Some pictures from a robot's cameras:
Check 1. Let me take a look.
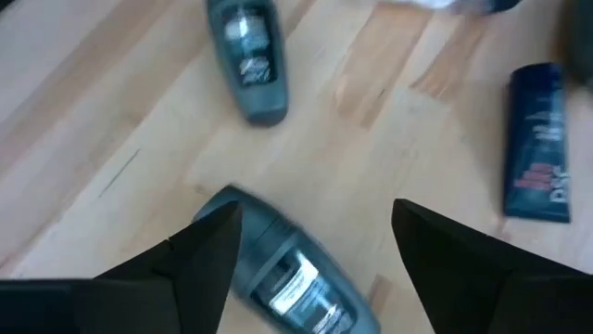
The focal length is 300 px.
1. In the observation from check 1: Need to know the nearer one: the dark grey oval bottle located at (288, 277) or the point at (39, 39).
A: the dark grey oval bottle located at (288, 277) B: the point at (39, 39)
A
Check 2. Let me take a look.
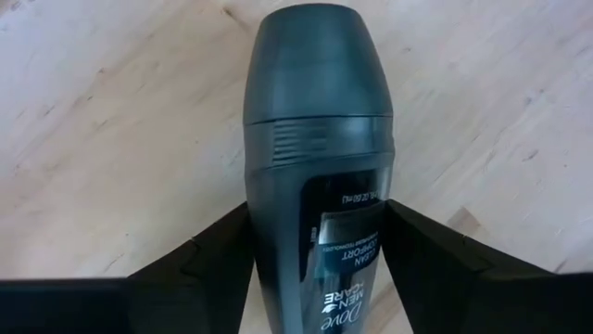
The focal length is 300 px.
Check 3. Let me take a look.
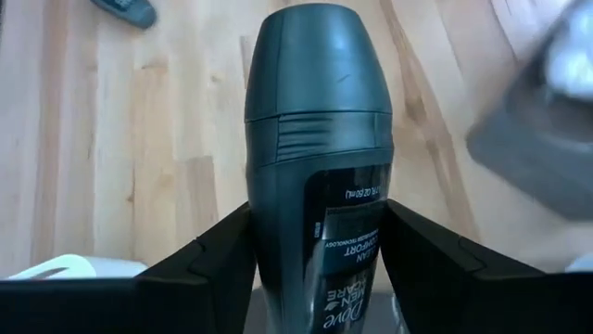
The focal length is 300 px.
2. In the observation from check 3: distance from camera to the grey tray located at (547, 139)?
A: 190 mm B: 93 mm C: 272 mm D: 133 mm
C
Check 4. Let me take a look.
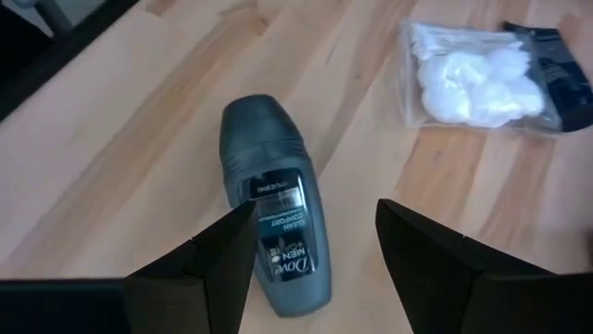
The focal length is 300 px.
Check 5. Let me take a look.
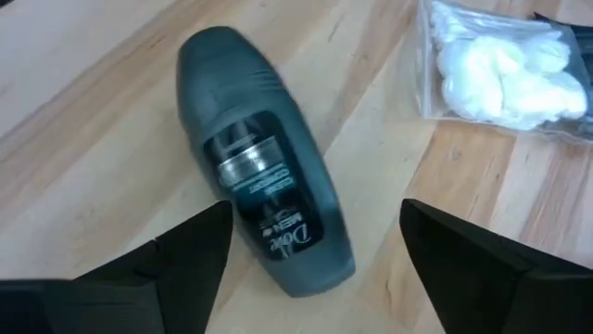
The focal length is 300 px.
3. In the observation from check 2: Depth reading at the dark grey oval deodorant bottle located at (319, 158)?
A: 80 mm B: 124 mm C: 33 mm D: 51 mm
A
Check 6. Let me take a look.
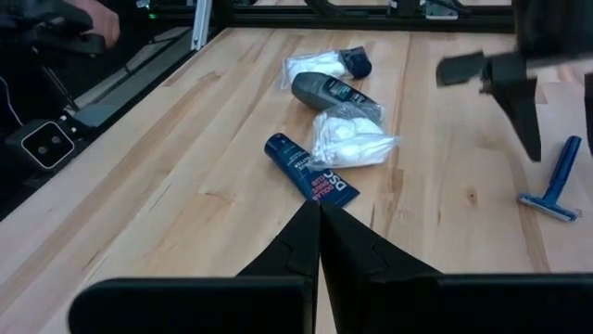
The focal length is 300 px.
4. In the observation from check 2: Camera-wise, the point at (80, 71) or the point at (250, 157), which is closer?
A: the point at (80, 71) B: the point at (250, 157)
B
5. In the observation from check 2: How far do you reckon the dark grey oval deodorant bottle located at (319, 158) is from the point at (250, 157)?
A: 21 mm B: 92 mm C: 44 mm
A
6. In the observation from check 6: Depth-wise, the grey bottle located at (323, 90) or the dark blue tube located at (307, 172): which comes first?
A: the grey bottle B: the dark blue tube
B
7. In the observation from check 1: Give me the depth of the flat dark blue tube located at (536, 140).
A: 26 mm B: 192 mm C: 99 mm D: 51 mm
B
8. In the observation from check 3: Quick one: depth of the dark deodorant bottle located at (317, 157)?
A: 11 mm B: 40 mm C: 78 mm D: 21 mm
C
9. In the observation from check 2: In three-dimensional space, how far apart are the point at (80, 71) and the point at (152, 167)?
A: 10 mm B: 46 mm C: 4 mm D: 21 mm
B
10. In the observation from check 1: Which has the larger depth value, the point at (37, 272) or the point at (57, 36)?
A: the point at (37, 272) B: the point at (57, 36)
B
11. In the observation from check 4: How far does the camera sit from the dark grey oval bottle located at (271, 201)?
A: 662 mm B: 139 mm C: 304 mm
B
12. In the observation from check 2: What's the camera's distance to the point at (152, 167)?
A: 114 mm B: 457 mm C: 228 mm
A
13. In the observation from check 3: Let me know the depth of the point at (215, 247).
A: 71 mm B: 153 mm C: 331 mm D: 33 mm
A
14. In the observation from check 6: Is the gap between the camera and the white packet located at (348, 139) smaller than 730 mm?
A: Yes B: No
A
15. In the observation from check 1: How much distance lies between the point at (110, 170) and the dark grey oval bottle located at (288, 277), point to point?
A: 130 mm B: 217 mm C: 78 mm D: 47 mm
A
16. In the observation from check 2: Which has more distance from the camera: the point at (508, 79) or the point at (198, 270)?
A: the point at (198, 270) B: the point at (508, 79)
B
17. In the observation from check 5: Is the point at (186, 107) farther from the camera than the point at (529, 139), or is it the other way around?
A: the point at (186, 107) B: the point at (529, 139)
B
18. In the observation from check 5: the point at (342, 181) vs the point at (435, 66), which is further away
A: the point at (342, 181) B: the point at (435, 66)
B
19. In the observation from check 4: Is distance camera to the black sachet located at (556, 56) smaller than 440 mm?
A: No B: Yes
B
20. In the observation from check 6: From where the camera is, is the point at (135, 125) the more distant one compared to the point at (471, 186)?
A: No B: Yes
B
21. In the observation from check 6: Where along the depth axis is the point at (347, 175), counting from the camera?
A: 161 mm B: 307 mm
B
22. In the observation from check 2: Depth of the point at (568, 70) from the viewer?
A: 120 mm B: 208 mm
A
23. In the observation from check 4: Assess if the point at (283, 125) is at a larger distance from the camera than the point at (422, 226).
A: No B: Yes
B
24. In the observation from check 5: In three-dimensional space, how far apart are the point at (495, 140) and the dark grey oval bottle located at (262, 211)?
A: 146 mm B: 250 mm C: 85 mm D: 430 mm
A
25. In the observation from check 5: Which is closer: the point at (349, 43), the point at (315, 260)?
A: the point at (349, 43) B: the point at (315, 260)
B
